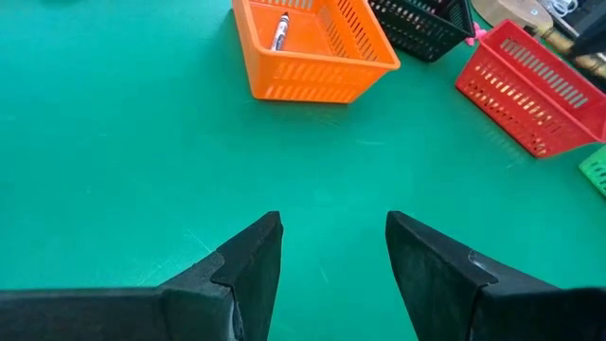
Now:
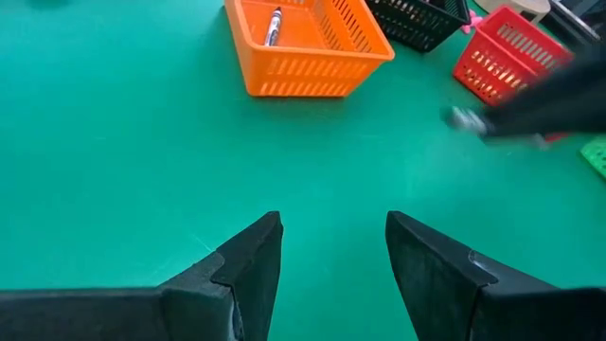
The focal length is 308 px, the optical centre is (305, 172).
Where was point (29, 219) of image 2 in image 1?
[31, 212]
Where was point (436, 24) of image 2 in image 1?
[441, 35]
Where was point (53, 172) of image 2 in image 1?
[57, 167]
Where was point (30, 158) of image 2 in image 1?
[35, 152]
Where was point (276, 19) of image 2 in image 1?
[284, 24]
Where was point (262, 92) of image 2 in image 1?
[267, 95]
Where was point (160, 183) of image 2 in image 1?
[163, 181]
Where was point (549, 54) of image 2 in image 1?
[551, 69]
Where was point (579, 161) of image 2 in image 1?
[578, 176]
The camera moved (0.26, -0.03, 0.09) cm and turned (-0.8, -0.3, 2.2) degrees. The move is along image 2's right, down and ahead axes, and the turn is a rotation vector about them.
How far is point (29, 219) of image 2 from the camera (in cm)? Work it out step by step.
Match in image 1: (31, 212)
Lens distortion: small
Without the rotation = (31, 212) rotated by (0.8, 0.3, -2.2) degrees = (36, 218)
Parallax in x = 36 - 29 = 7 px, too small to triangulate
Depth by eye: about 15.3 cm
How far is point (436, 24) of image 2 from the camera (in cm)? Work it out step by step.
Match in image 1: (441, 35)
Lens distortion: small
Without the rotation = (441, 35) rotated by (0.8, 0.3, -2.2) degrees = (438, 24)
Parallax in x = 438 - 436 = 2 px, too small to triangulate
Depth by eye: about 31.3 cm
